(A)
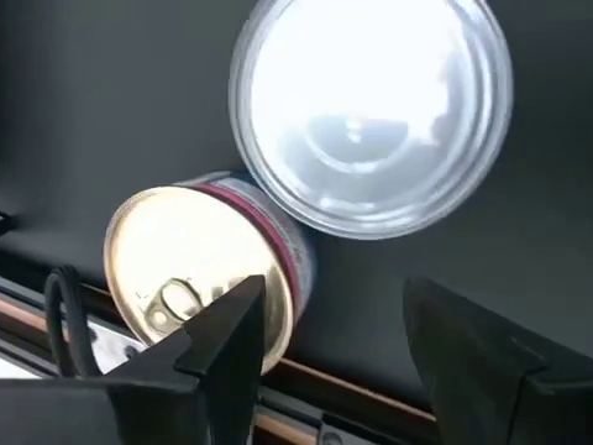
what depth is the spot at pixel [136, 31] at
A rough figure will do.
Judging by eye, the spot at pixel [136, 31] is 180 millimetres from the camera.
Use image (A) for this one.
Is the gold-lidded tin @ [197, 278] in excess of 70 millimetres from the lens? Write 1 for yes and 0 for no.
1
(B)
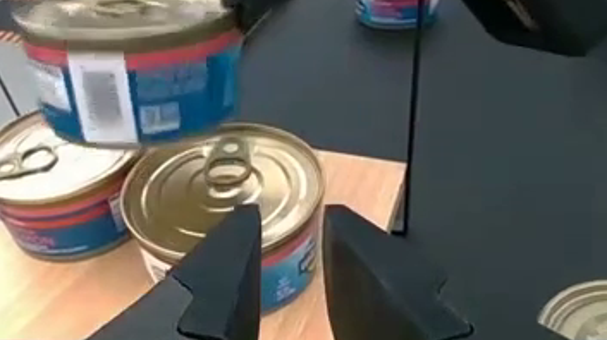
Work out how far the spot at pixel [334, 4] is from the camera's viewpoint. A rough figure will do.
The camera sees the spot at pixel [334, 4] at a depth of 598 millimetres.
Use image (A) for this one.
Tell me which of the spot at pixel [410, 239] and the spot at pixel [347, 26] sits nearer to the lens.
Of the spot at pixel [410, 239] and the spot at pixel [347, 26], the camera is closer to the spot at pixel [347, 26].
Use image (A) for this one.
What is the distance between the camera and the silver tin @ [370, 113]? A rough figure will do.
The distance from the camera to the silver tin @ [370, 113] is 126 millimetres.
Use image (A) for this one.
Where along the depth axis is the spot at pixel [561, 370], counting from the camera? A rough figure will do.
The camera is separated from the spot at pixel [561, 370] by 59 millimetres.
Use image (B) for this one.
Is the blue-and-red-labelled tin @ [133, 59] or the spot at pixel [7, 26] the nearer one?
Of the two, the blue-and-red-labelled tin @ [133, 59] and the spot at pixel [7, 26], the one nearest the camera is the blue-and-red-labelled tin @ [133, 59].
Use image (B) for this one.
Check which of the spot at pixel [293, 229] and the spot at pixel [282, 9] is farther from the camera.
Of the spot at pixel [293, 229] and the spot at pixel [282, 9], the one farther from the camera is the spot at pixel [282, 9].
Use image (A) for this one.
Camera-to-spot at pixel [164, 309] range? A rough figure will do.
The camera is separated from the spot at pixel [164, 309] by 159 millimetres.
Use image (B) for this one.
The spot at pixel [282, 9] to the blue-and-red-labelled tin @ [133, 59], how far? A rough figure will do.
The Euclidean distance from the spot at pixel [282, 9] to the blue-and-red-labelled tin @ [133, 59] measures 444 millimetres.
